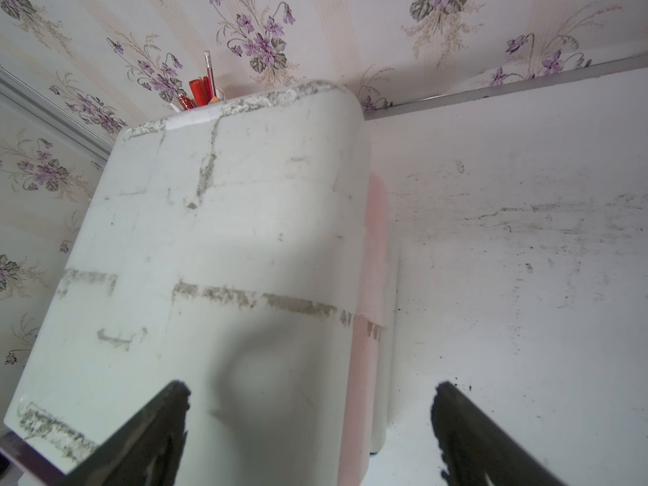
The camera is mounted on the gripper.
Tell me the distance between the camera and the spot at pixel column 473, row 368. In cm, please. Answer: 26.8
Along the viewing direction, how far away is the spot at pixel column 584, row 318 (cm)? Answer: 25.6
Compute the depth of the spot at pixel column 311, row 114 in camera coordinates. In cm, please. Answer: 12.8
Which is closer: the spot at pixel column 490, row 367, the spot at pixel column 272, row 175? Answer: spot at pixel column 272, row 175
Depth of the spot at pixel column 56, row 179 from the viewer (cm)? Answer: 57.7
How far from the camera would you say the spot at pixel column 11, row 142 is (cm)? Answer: 50.9
